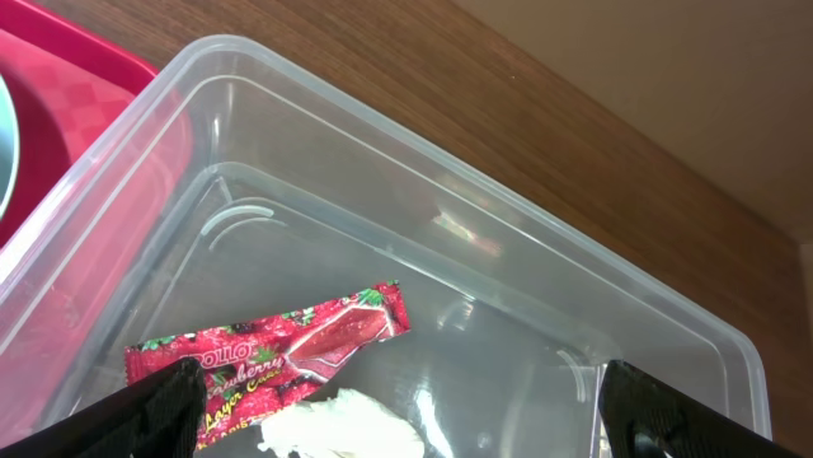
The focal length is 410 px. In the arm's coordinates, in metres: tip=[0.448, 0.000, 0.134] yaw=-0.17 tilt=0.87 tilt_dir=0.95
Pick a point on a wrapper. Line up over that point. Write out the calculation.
Wrapper: at (275, 337)
Spot straight below the gripper: (291, 372)
Error right in the picture ~ -0.008 m
Error up in the picture ~ 0.016 m
Picture right, in the arm's axes = (cos(yaw), sin(yaw)) = (cos(-0.17), sin(-0.17)) = (0.986, -0.169)
Picture up, in the arm's axes = (-sin(yaw), cos(yaw)) = (0.169, 0.986)
Move = error right * picture right + error up * picture up = -0.008 * (0.986, -0.169) + 0.016 * (0.169, 0.986) = (-0.005, 0.017) m
Target = tip + move = (0.448, 0.000) + (-0.005, 0.017) = (0.443, 0.017) m
Distance to move = sqrt((-0.005)**2 + 0.017**2) = 0.018 m
Lined up before moving (within 0.02 m)? 0.018 < 0.02, so yes
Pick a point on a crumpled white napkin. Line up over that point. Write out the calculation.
Crumpled white napkin: at (338, 426)
Spot straight below the gripper: (291, 372)
Error right in the picture ~ 0.024 m
Error up in the picture ~ -0.024 m
Picture right, in the arm's axes = (cos(yaw), sin(yaw)) = (cos(-0.17), sin(-0.17)) = (0.986, -0.169)
Picture up, in the arm's axes = (-sin(yaw), cos(yaw)) = (0.169, 0.986)
Move = error right * picture right + error up * picture up = 0.024 * (0.986, -0.169) + (-0.024) * (0.169, 0.986) = (0.020, -0.028) m
Target = tip + move = (0.448, 0.000) + (0.020, -0.028) = (0.468, -0.028) m
Distance to move = sqrt(0.020**2 + (-0.028)**2) = 0.034 m
Lined up before moving (within 0.02 m)? 0.034 >= 0.02, so no
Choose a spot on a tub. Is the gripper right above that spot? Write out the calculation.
Tub: at (510, 218)
Spot straight below the gripper: (291, 372)
Error right in the picture ~ 0.078 m
Error up in the picture ~ 0.067 m
Picture right, in the arm's axes = (cos(yaw), sin(yaw)) = (cos(-0.17), sin(-0.17)) = (0.986, -0.169)
Picture up, in the arm's axes = (-sin(yaw), cos(yaw)) = (0.169, 0.986)
Move = error right * picture right + error up * picture up = 0.078 * (0.986, -0.169) + 0.067 * (0.169, 0.986) = (0.088, 0.053) m
Target = tip + move = (0.448, 0.000) + (0.088, 0.053) = (0.536, 0.053) m
Distance to move = sqrt(0.088**2 + 0.053**2) = 0.103 m
Lined up (within 0.02 m)? 0.103 >= 0.02, so no
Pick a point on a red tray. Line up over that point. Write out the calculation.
Red tray: at (76, 88)
Spot straight below the gripper: (291, 372)
Error right in the picture ~ -0.114 m
Error up in the picture ~ 0.135 m
Picture right, in the arm's axes = (cos(yaw), sin(yaw)) = (cos(-0.17), sin(-0.17)) = (0.986, -0.169)
Picture up, in the arm's axes = (-sin(yaw), cos(yaw)) = (0.169, 0.986)
Move = error right * picture right + error up * picture up = -0.114 * (0.986, -0.169) + 0.135 * (0.169, 0.986) = (-0.090, 0.152) m
Target = tip + move = (0.448, 0.000) + (-0.090, 0.152) = (0.358, 0.152) m
Distance to move = sqrt((-0.090)**2 + 0.152**2) = 0.177 m
Lined up before moving (within 0.02 m)? 0.177 >= 0.02, so no
